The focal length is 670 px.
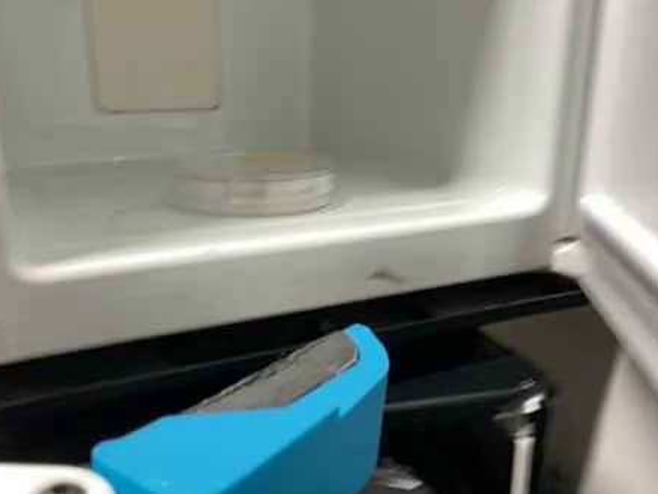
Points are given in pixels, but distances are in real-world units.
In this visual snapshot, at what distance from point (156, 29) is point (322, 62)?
123 mm

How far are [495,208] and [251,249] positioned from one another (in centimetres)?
13.7

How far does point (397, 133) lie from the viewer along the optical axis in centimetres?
44.4

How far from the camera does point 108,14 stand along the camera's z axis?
18.24 inches

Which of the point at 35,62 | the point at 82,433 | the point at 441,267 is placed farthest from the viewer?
the point at 35,62

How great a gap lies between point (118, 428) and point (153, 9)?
0.323 metres

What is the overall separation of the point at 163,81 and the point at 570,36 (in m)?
0.280

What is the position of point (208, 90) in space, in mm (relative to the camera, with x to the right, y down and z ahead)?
(-90, -117, 500)

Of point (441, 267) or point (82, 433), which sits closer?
point (82, 433)

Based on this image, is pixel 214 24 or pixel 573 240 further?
pixel 214 24

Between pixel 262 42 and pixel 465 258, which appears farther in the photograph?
pixel 262 42

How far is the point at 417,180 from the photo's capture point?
42.0 centimetres

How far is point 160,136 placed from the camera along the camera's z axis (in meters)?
0.496

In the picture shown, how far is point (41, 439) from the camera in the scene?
0.811 feet

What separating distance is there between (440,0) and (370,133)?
0.334 feet

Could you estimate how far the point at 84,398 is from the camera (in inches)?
9.66

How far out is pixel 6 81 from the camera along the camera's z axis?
0.451 m

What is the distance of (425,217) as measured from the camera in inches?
13.03

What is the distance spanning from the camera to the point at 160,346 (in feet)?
0.900

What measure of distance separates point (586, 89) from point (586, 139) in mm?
24

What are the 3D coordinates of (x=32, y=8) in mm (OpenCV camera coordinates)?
(-200, -161, 446)

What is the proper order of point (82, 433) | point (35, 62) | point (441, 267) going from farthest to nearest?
point (35, 62) > point (441, 267) > point (82, 433)

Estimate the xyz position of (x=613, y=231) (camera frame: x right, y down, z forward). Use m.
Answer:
(0.126, -0.007, 0.313)
